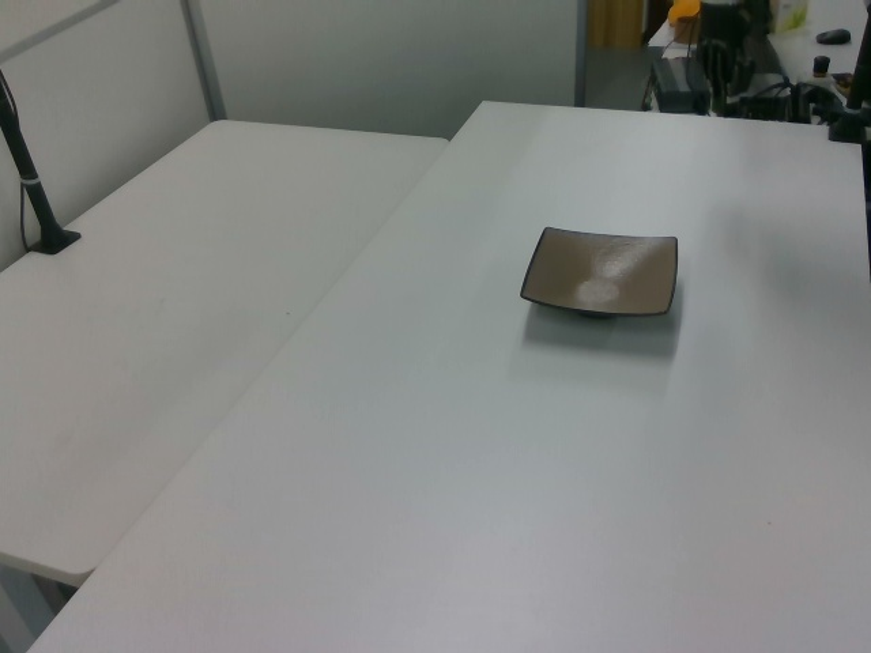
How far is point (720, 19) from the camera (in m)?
1.206
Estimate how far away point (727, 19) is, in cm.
120.3
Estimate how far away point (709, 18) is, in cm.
121.5
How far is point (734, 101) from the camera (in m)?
1.286
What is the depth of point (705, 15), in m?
1.218
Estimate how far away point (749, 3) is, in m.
1.208
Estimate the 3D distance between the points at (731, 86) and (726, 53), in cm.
4.8
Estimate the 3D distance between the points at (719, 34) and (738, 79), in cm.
7.1
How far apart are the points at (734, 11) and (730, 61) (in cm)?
7.0
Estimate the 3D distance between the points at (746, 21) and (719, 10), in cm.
4.3
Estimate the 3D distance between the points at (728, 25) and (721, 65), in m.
0.066
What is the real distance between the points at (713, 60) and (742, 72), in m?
0.073
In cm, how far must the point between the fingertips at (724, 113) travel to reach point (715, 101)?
2.5
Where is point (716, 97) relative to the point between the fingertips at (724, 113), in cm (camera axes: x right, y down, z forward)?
-1.3, -2.6, -0.1
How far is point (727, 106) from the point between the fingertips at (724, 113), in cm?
3.2
